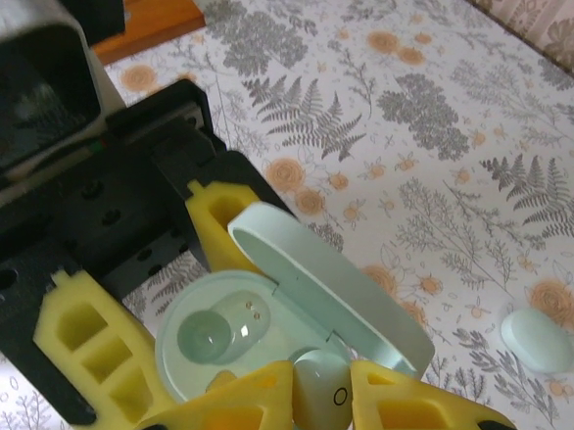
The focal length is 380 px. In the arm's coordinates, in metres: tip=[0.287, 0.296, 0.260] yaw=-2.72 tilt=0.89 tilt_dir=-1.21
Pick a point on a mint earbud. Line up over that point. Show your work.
Mint earbud: at (323, 393)
Going straight down, the gripper lands at: (321, 380)
Offset right in the picture ≈ -0.001 m
Offset up in the picture ≈ -0.004 m
Picture right, in the arm's axes = (cos(yaw), sin(yaw)) = (cos(-2.72), sin(-2.72)) = (-0.912, -0.409)
Picture up, in the arm's axes = (-sin(yaw), cos(yaw)) = (0.409, -0.912)
Move = offset right × picture right + offset up × picture up = -0.001 × (-0.912, -0.409) + (-0.004) × (0.409, -0.912) = (-0.001, 0.004) m
Target = tip + move = (0.287, 0.296) + (-0.001, 0.004) = (0.286, 0.300) m
Distance to move = √((-0.001)² + 0.004²) = 0.004 m
Lined up before moving (within 0.02 m)? 0.004 < 0.02, so yes
